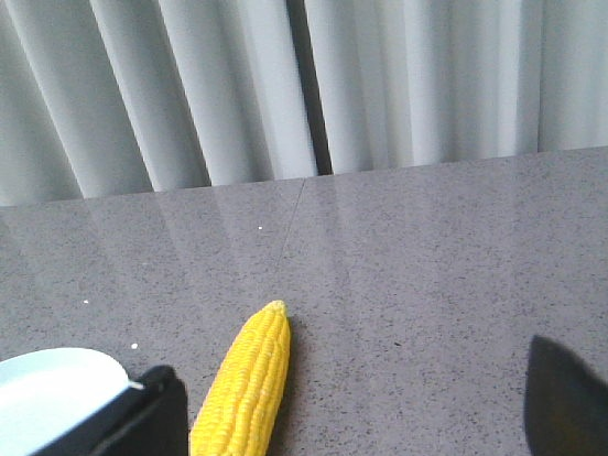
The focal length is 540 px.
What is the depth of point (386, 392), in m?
0.397
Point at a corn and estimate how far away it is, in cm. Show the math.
Location: (231, 432)
Opposite edges: (208, 393), (276, 413)
Apparent size = √((276 − 208)² + (413 − 393)²) = 71 px
Actual size ≈ 4.5 cm
Distance from the camera = focal length × actual size ÷ apparent size = 540 × 4.5 ÷ 71 = 34.2 cm
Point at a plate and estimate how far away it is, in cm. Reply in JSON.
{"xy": [52, 388], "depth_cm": 44.3}
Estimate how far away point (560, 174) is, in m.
0.660
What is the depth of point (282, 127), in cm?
73.6
